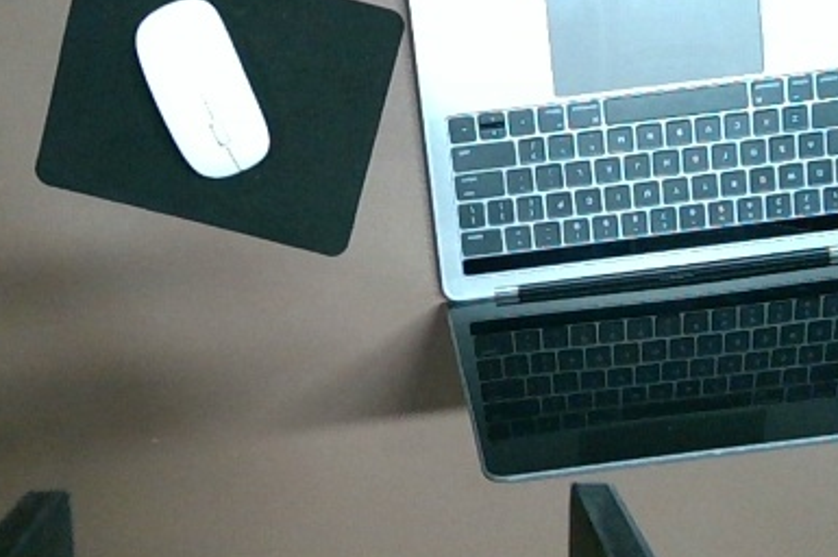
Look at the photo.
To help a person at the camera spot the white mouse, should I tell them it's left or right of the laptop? Left.
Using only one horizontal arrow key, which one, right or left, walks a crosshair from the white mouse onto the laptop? Right.
